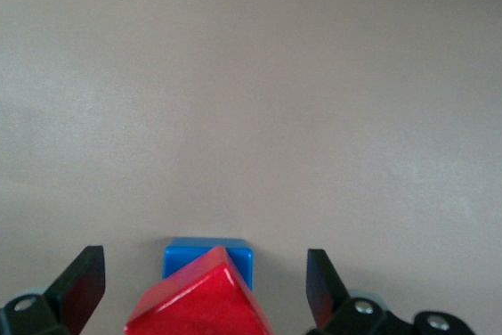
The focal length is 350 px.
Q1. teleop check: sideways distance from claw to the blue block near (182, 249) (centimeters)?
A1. left: 1.6 centimeters

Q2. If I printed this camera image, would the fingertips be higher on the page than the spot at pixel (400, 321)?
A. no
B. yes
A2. B

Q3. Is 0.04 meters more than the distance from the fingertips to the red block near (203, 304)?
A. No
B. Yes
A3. B

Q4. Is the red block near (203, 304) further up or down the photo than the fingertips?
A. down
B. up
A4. A

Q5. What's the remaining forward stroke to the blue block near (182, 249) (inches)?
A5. 1.1 inches

